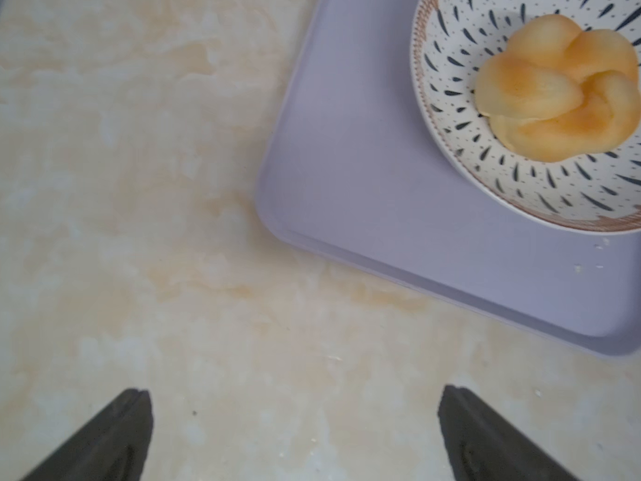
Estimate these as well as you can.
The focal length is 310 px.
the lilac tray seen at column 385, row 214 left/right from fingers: 2.6 inches right
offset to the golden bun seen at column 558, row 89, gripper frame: 6.0 inches right, 2.7 inches up, 4.9 inches forward
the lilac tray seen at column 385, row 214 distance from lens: 8.1 inches
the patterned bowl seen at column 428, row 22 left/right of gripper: Right
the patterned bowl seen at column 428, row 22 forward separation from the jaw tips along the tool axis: 6.8 inches
